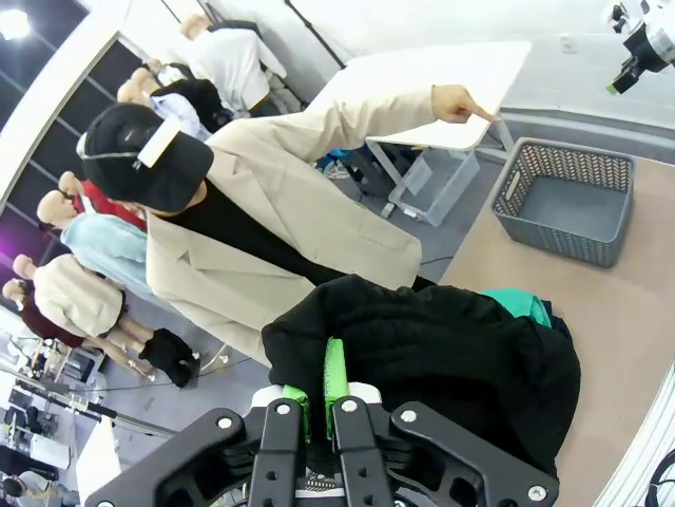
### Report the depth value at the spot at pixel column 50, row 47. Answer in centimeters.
325.5

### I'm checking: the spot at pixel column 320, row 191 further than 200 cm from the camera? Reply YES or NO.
NO

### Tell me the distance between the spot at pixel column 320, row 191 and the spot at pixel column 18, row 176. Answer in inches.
189.6

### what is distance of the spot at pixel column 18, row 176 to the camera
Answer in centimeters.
347.7

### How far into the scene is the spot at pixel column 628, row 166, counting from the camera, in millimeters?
638

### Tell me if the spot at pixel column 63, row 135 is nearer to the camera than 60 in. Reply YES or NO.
NO

